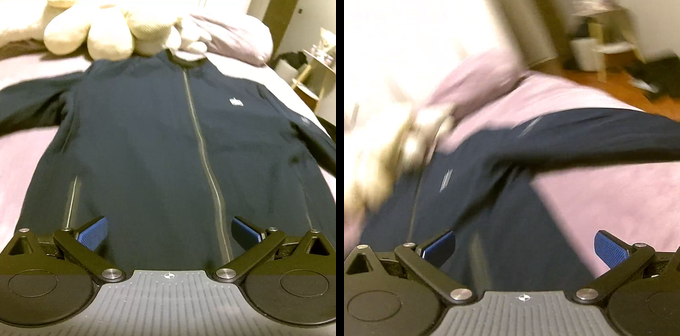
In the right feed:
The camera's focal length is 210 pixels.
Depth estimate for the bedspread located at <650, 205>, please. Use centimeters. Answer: Its depth is about 22.4 cm.
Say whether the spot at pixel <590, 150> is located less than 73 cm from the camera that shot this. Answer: yes
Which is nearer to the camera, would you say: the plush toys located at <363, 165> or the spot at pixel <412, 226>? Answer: The spot at pixel <412, 226> is closer.
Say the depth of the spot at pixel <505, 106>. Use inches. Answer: The camera is 30.4 in from the spot at pixel <505, 106>.
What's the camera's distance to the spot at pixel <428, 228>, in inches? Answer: 14.8 in, roughly.
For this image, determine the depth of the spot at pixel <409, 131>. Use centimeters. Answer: Its depth is about 77.4 cm.
